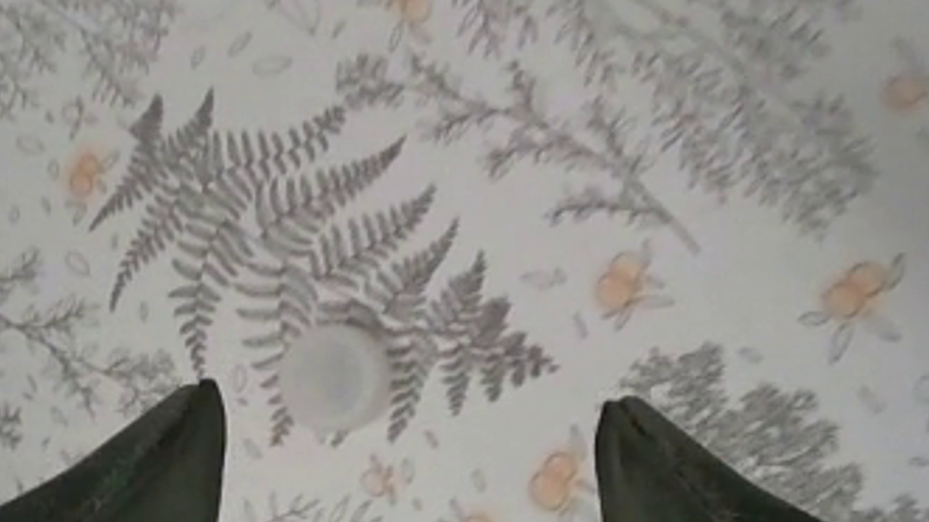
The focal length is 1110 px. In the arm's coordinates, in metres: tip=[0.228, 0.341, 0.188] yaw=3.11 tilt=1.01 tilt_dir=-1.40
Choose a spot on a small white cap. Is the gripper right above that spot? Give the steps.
Small white cap: pixel (338, 366)
Going straight down, the gripper lands at: (599, 403)
Offset right in the image ≈ -0.079 m
Offset up in the image ≈ 0.009 m
Image right, in the arm's axes = (cos(yaw), sin(yaw)) = (cos(3.11), sin(3.11)) = (-1.000, 0.032)
Image up, in the arm's axes = (-sin(yaw), cos(yaw)) = (-0.032, -1.000)
Move = offset right × image right + offset up × image up = -0.079 × (-1.000, 0.032) + 0.009 × (-0.032, -1.000) = (0.079, -0.012) m
Target = tip + move = (0.228, 0.341) + (0.079, -0.012) = (0.307, 0.329) m
Distance to move = √(0.079² + (-0.012)²) = 0.080 m
Lined up (within 0.02 m)? 0.080 ≥ 0.02, so no
